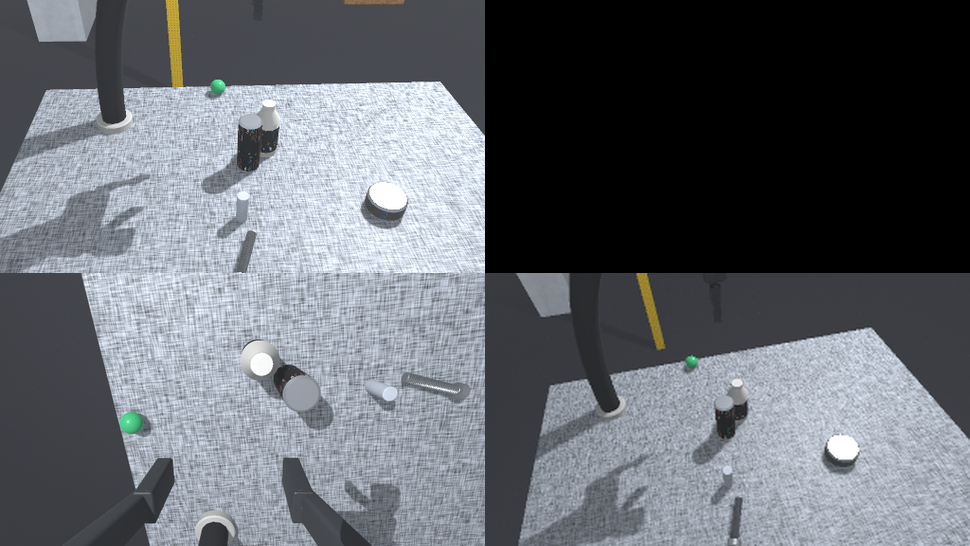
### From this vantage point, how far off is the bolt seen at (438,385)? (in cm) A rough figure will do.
45 centimetres

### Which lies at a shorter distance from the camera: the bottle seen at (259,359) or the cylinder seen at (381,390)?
the bottle

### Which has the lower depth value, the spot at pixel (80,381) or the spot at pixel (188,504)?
the spot at pixel (188,504)

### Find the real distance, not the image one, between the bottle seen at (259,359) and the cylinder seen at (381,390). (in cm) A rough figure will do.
23 centimetres

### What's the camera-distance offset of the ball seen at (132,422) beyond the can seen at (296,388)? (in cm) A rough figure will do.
12 centimetres

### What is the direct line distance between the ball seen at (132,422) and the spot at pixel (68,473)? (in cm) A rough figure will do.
141 centimetres

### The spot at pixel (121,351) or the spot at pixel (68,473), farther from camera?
the spot at pixel (68,473)

